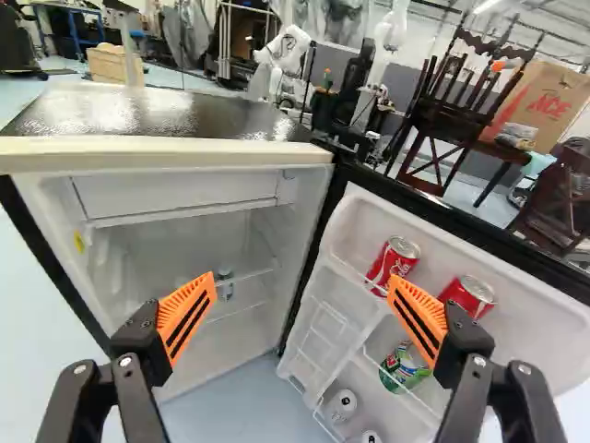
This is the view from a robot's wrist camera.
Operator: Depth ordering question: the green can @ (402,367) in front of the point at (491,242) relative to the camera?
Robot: no
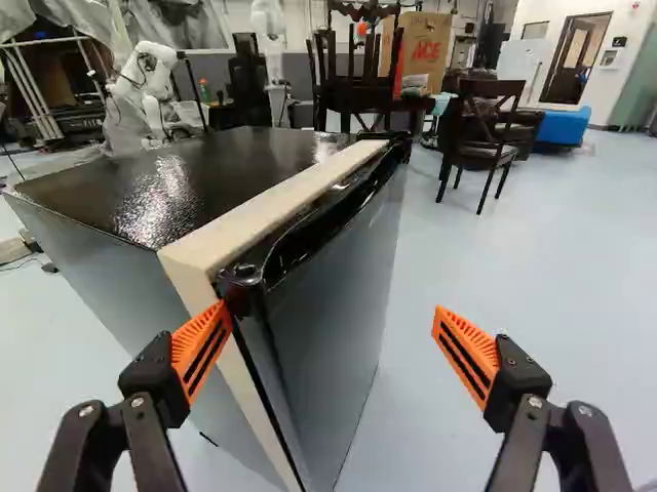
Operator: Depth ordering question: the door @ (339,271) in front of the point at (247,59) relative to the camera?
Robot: yes
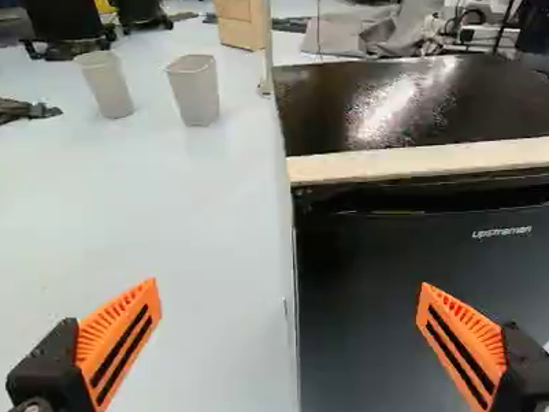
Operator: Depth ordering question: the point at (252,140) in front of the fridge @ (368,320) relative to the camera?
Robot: no
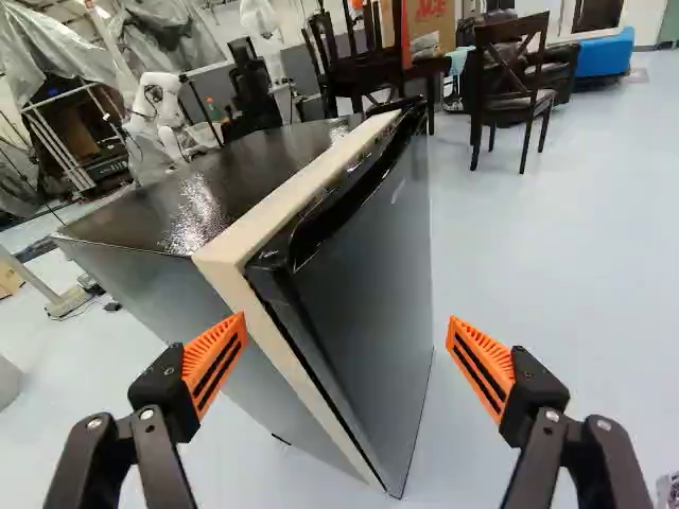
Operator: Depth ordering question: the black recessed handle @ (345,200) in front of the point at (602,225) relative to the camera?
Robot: yes
